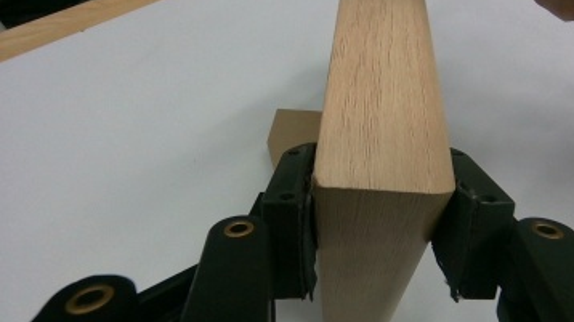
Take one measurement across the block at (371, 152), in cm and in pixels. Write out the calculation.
Actual size ≈ 3.1 cm
Opposite edges: (316, 152), (449, 152)
Size in pixels = 449 − 316 = 133 px
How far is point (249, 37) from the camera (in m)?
0.312
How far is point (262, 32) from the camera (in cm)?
31.7
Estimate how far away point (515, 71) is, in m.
0.286
